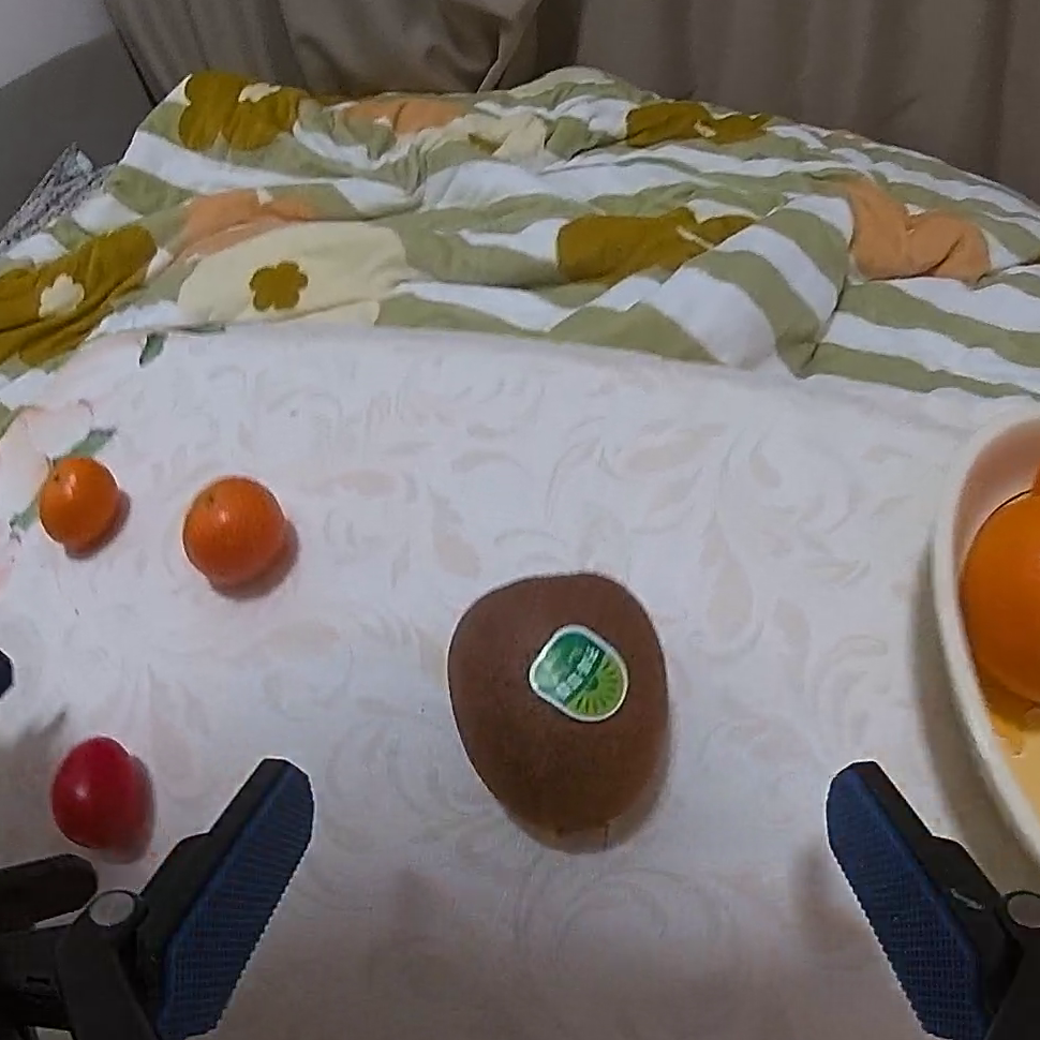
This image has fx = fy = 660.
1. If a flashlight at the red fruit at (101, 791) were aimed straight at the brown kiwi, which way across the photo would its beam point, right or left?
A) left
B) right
B
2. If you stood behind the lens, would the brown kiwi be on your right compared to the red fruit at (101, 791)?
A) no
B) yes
B
